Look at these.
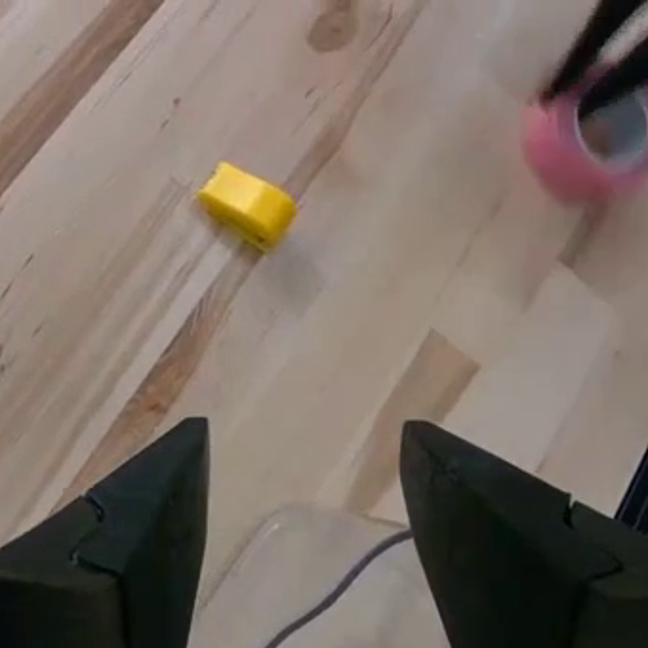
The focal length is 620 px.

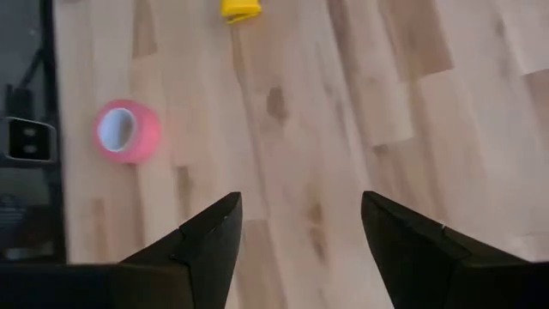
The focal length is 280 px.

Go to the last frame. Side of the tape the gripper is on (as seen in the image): right
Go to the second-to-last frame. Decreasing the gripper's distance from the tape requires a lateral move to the right.
